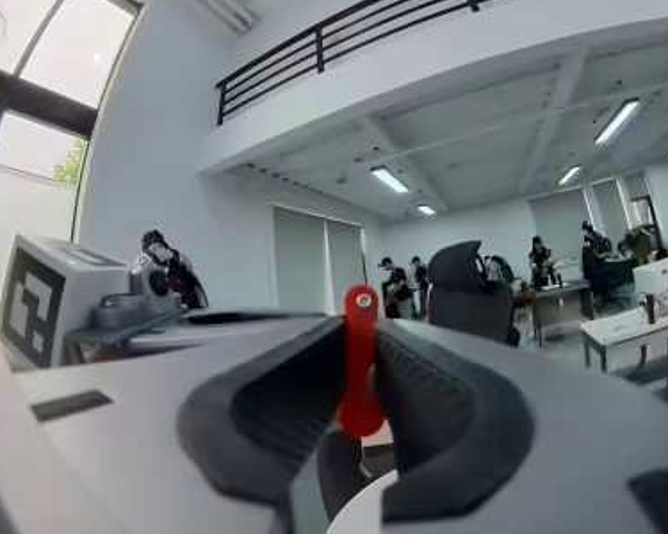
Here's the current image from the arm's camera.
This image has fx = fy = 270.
Which is more close to camera, the point at x=496, y=132 or the point at x=122, y=177? -> The point at x=122, y=177.
From the camera, how far is the point at x=200, y=31? -> Approximately 8.6 feet.
Please report the distance between the lens and the point at x=252, y=230. -> Approximately 12.0 feet.
I'd like the distance from the camera to the point at x=301, y=148. -> Approximately 10.0 feet.
Depth comparison between the point at x=597, y=335 and the point at x=136, y=166: which is farther? -> The point at x=136, y=166.
Can you estimate how far the point at x=301, y=148 is from the point at x=136, y=166? -> Approximately 6.0 feet.
